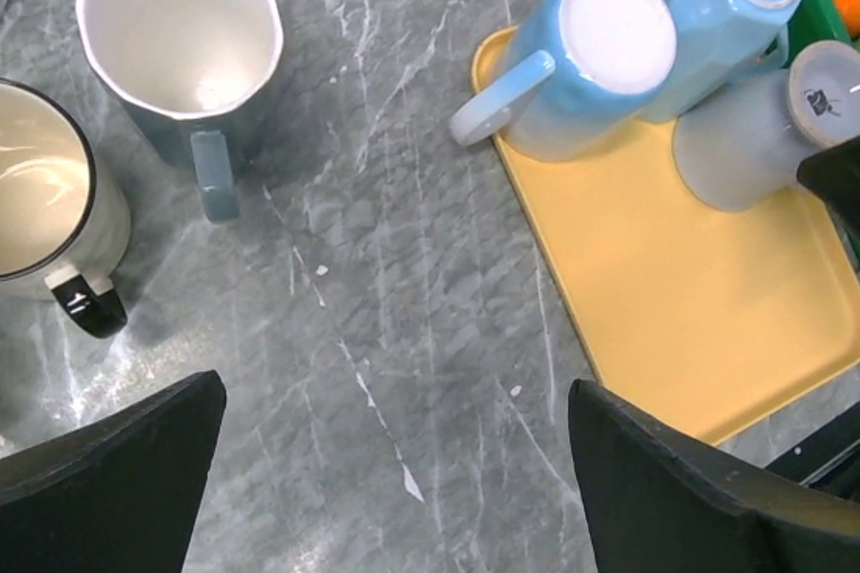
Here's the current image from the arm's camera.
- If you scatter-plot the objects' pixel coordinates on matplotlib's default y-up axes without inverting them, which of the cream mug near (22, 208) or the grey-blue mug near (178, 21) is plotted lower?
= the grey-blue mug
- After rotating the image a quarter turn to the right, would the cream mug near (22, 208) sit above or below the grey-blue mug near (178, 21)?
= above
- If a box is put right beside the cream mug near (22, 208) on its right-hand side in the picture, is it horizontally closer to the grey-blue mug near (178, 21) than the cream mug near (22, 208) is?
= yes
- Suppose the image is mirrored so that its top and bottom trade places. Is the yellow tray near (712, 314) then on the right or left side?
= right
